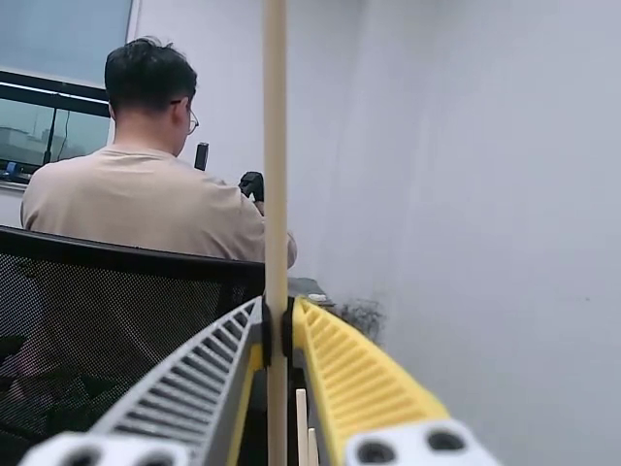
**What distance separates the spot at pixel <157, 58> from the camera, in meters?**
Around 0.78 m

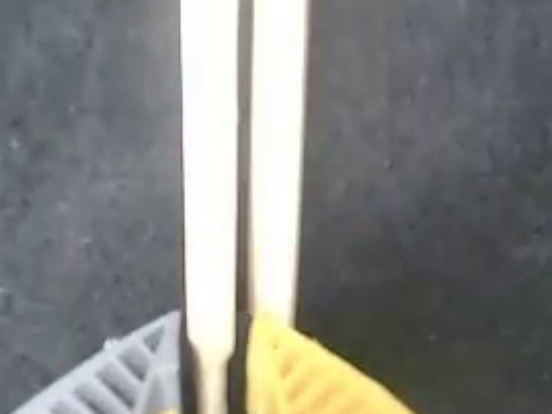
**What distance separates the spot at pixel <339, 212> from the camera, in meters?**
Around 0.14 m

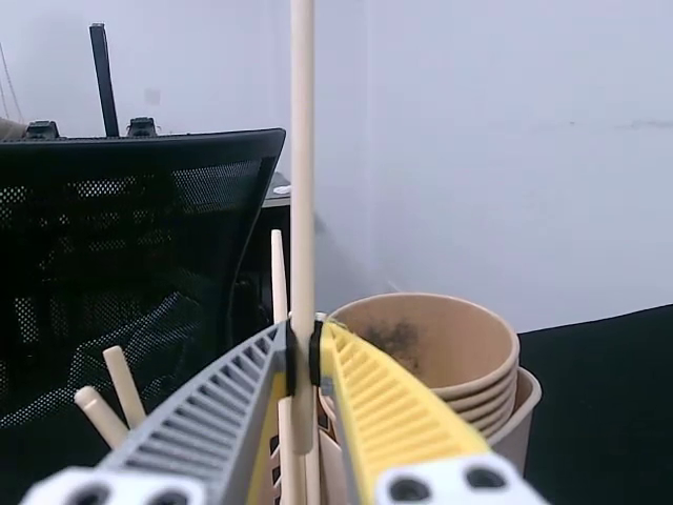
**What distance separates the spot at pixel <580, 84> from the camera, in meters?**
Around 0.77 m

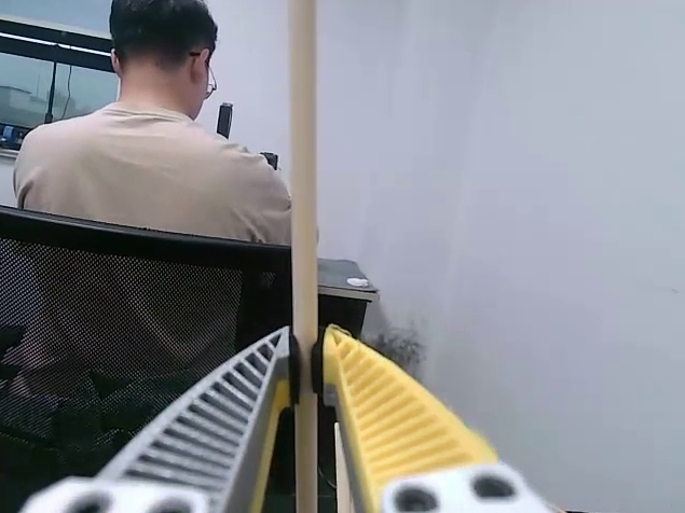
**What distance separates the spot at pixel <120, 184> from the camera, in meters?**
Around 0.65 m

